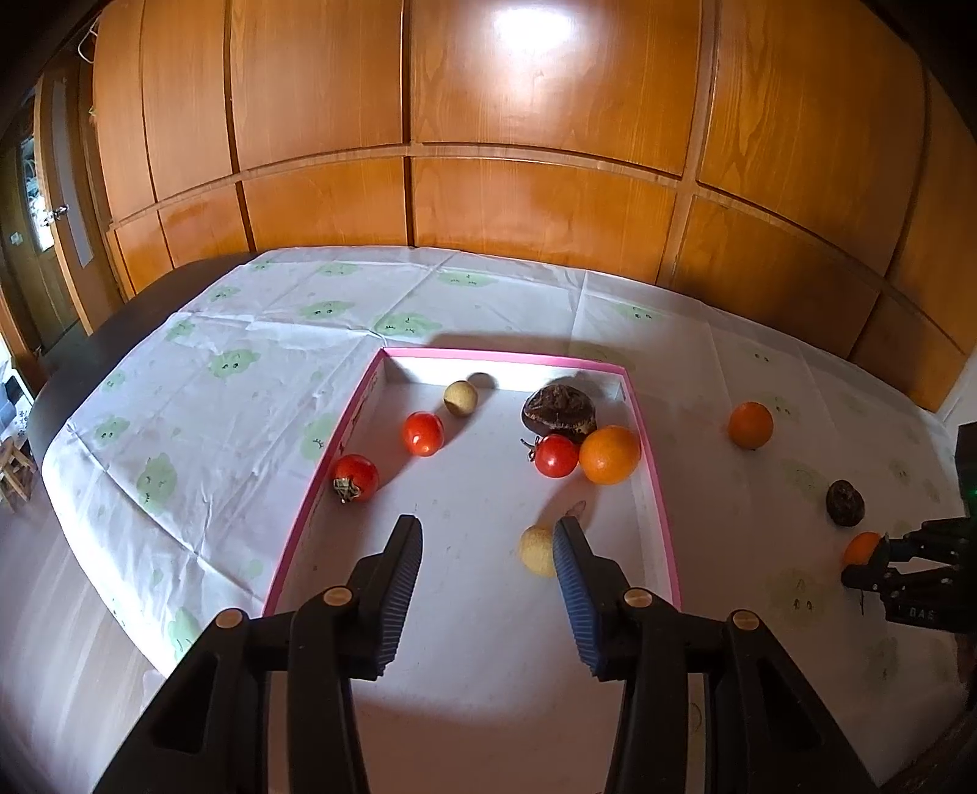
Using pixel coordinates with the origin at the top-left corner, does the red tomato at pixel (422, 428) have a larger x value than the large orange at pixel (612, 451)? no
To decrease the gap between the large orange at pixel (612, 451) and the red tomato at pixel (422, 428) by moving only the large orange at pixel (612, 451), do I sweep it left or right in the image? left
